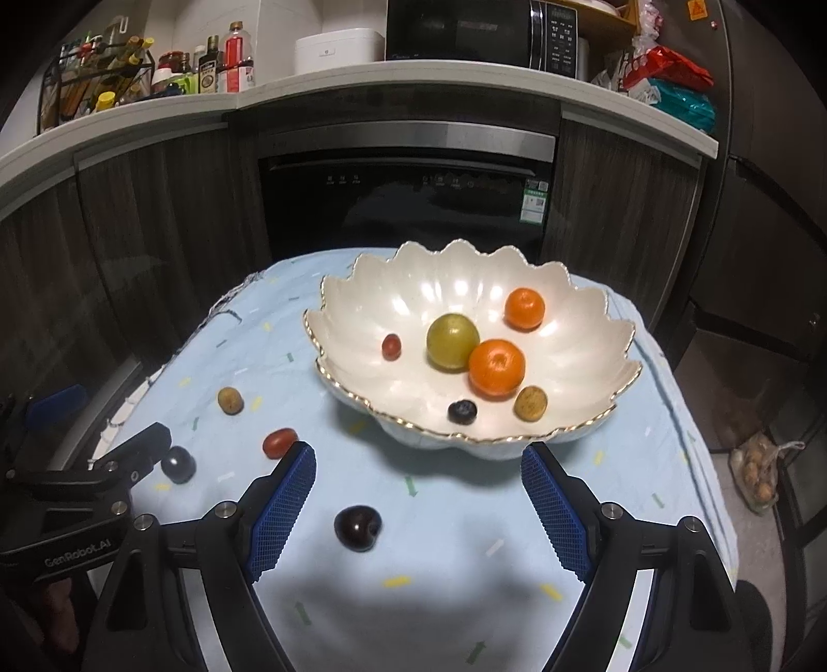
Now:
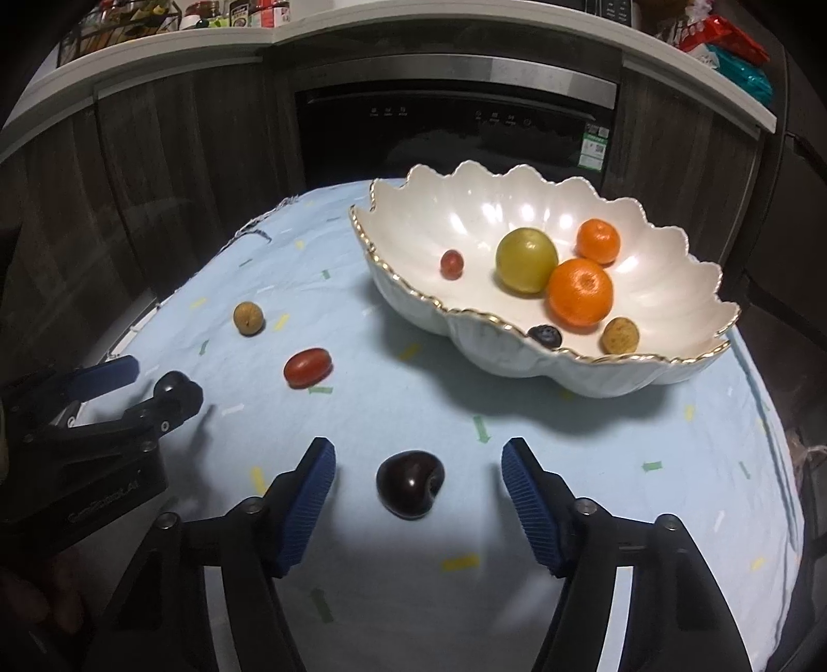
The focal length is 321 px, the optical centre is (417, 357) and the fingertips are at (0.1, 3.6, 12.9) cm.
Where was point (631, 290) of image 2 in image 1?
[551, 352]
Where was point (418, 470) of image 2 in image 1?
[361, 518]
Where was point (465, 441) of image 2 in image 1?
[399, 495]
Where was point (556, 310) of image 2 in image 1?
[475, 384]
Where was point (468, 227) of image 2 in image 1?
[409, 305]
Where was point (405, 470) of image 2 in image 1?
[352, 518]
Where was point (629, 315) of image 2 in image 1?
[540, 381]
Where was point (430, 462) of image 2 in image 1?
[370, 513]
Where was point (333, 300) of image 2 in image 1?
[297, 383]
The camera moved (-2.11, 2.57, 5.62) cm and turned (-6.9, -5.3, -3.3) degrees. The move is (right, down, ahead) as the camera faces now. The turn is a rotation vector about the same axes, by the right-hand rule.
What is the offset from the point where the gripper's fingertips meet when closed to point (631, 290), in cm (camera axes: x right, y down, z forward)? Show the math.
Match in image 1: (551, 352)
Lens distortion: too large to triangulate
Depth by eye ≈ 23.0 cm
Right of the camera ≈ 18.6 cm
Down from the camera ≈ -5.9 cm
Offset = (right, down, depth) − fingertips = (18.6, -5.9, 23.0) − (0.1, 3.6, 12.9) = (18.5, -9.5, 10.1) cm
Between the fingers? no
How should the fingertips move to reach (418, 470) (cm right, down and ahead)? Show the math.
Match in image 1: (361, 518)
Lens distortion: too large to triangulate
Depth by eye ≈ 12.0 cm
Right of the camera ≈ 0.0 cm
Down from the camera ≈ 4.4 cm
Offset = (right, down, depth) − fingertips = (0.0, 4.4, 12.0) − (0.1, 3.6, 12.9) = (-0.1, 0.8, -0.9) cm
Between the fingers? yes
